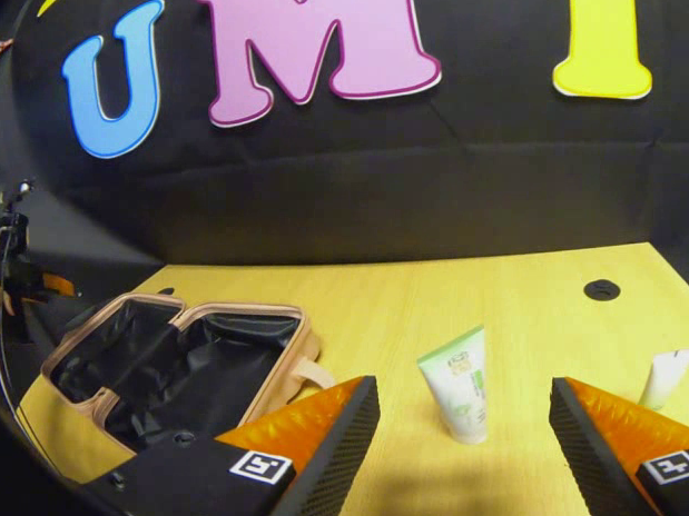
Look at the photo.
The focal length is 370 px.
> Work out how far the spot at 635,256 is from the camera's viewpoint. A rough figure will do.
0.45 meters
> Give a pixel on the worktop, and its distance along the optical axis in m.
525,296, 0.46 meters
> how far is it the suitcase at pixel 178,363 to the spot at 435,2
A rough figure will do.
0.65 meters
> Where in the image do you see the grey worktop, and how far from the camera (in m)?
grey worktop not visible
